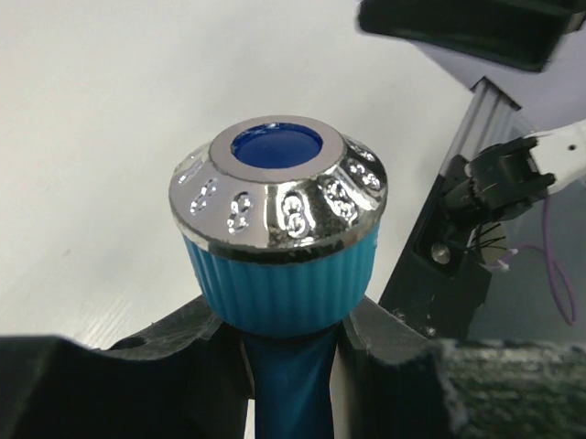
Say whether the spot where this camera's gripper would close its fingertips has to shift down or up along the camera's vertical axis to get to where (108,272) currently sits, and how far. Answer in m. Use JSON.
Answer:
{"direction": "down", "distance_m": 0.033}

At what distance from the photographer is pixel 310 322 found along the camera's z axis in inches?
3.19

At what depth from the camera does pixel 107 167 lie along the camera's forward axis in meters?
0.424

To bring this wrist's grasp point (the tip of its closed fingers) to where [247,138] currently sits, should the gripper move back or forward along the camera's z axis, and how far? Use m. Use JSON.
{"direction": "back", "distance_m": 0.064}

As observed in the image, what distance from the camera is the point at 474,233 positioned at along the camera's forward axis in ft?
1.851

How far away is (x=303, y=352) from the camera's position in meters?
0.093

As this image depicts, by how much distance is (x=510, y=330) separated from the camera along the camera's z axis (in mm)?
529

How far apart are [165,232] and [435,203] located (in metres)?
0.364

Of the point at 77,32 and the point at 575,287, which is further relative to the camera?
the point at 575,287

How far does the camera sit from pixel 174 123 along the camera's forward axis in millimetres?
470

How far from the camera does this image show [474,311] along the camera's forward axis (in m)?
0.517

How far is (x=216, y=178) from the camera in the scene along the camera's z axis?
0.244 feet

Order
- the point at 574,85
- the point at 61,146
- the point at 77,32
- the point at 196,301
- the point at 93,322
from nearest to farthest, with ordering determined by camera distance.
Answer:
1. the point at 196,301
2. the point at 93,322
3. the point at 61,146
4. the point at 77,32
5. the point at 574,85

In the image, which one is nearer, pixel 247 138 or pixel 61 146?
pixel 247 138

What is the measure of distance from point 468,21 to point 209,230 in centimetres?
15.5

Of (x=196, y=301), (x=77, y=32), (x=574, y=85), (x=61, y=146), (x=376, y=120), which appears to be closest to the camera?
(x=196, y=301)

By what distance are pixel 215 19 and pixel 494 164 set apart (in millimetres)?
414

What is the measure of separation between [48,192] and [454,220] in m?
0.489

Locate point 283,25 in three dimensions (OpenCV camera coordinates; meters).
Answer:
(-0.014, -0.290, 0.593)

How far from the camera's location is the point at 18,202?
384 mm

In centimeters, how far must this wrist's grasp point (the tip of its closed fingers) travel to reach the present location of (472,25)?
12.7

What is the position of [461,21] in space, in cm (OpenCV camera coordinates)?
(7.1, -8.4, 16.5)

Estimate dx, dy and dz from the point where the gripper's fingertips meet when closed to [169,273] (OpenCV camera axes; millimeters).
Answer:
(-124, 36, 255)

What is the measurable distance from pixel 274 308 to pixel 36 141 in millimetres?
432

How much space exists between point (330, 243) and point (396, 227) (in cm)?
47.8

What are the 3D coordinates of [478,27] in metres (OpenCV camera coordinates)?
(0.079, -0.081, 0.165)

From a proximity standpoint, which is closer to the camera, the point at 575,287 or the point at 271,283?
the point at 271,283
